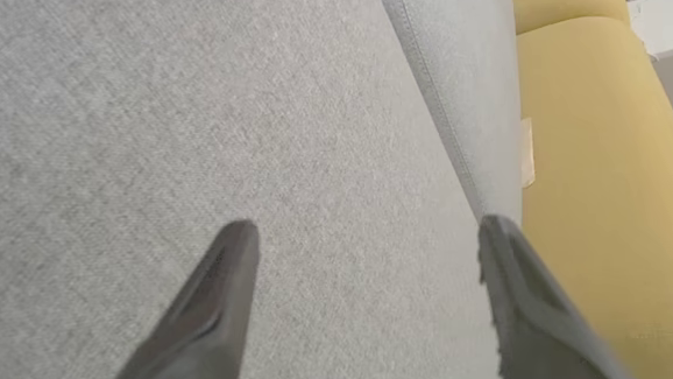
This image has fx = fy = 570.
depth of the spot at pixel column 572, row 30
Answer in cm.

~158.6 centimetres

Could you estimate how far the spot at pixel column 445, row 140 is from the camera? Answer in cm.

~72.3 centimetres

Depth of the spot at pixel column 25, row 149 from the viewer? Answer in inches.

~5.3 inches

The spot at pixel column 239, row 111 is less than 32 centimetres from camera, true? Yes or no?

yes

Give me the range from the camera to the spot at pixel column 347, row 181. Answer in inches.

~10.5 inches

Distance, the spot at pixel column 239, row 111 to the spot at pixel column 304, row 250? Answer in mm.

~60 millimetres

